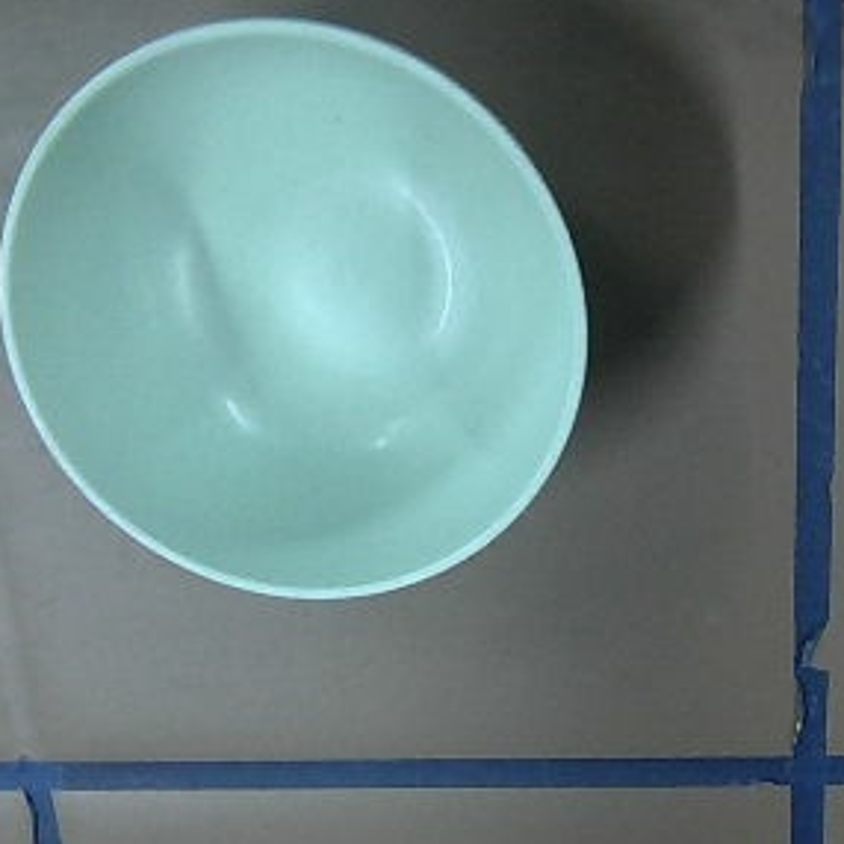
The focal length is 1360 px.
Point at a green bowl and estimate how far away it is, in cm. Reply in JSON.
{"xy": [293, 302], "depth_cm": 36.0}
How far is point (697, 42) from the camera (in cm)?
33.5
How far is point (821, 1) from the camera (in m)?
0.330
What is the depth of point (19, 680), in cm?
41.0
